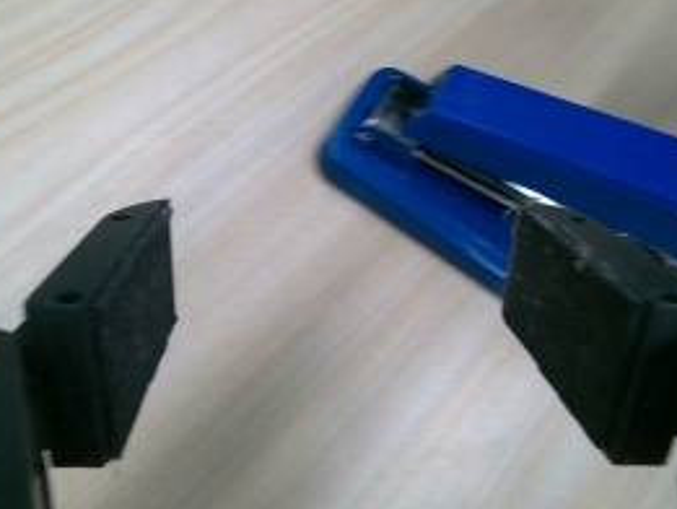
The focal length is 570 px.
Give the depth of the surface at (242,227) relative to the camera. I'd say 6.7in.
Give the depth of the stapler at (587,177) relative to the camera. I'd say 6.0in.
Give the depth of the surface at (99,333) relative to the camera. I'd say 2.8in.
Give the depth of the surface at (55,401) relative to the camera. I'd say 2.8in.
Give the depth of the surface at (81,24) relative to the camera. I'd say 7.2in.
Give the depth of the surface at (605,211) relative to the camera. I'd say 6.2in.
